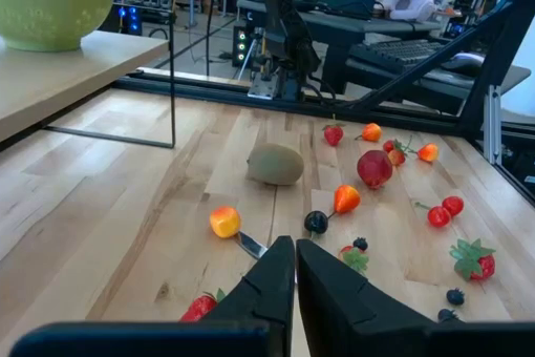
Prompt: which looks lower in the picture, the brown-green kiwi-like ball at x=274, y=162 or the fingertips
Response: the fingertips

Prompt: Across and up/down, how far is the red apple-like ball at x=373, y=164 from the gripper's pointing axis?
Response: 13.4 cm to the right; 6.3 cm down

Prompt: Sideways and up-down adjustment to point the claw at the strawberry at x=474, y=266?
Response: 19.3 cm to the right; 12.3 cm down

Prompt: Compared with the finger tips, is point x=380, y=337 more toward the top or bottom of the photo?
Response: bottom

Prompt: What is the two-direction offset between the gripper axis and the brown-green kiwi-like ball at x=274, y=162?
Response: 0.1 cm to the right; 5.4 cm down

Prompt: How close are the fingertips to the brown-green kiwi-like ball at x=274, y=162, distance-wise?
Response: 31.8 cm

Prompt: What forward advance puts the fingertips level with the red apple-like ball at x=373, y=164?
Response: 34.1 cm

